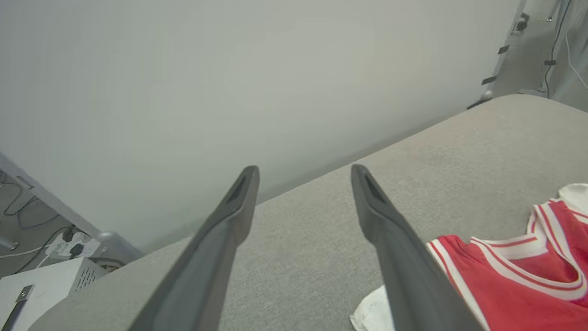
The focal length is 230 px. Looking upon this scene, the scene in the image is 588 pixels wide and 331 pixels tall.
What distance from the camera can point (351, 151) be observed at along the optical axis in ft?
2.21

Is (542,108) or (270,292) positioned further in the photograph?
(542,108)

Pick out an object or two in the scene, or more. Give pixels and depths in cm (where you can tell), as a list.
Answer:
- white box [38,288]
- garment [515,288]: 22.6 cm

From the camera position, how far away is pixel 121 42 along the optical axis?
1.110 feet

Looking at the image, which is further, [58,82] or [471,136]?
[471,136]

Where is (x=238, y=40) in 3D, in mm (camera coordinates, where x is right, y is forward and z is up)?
(-96, 393, 217)

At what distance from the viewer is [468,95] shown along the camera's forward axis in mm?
707

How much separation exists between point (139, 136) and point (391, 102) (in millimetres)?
591

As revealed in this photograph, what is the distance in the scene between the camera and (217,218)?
76mm

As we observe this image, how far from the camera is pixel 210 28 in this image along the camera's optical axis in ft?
1.20

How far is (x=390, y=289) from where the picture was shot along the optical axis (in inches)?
2.68

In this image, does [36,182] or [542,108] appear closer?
[36,182]

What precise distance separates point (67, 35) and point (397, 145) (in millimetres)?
571

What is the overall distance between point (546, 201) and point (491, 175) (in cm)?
7.1

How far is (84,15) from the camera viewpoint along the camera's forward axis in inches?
11.91

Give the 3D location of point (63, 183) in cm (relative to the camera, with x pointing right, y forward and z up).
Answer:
(-45.8, 44.8, -3.7)

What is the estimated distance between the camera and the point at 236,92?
1.473ft

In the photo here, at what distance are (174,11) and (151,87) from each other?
13.2 centimetres
